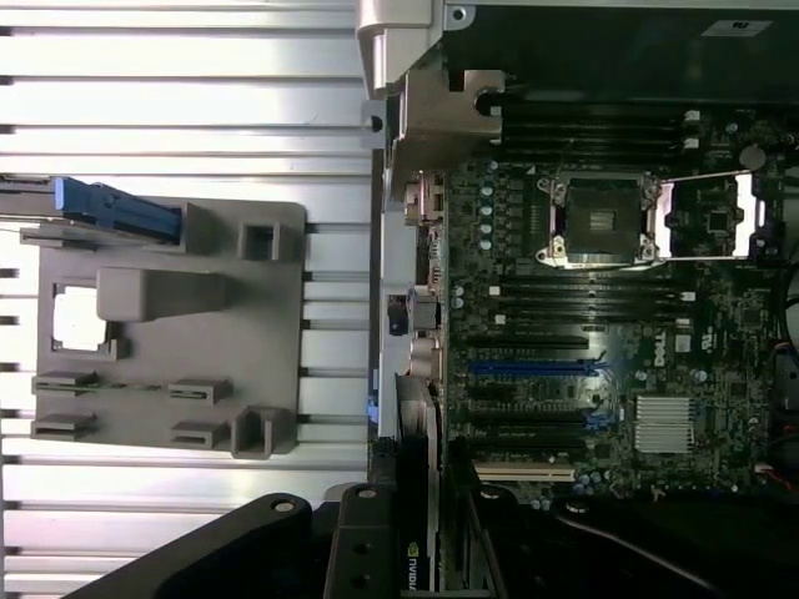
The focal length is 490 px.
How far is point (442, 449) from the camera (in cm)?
13.8
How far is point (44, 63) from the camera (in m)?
0.407
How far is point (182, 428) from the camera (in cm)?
39.2
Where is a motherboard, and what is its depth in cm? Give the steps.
Position in the image: (608, 240)
Opposite edges: (603, 495), (614, 109)
Apparent size = √((614 − 603)² + (495 − 109)²) = 386 px
Physical size ≈ 30.3 cm
Depth = focal length × physical size ÷ apparent size = 490 × 30.3 ÷ 386 = 38.5 cm
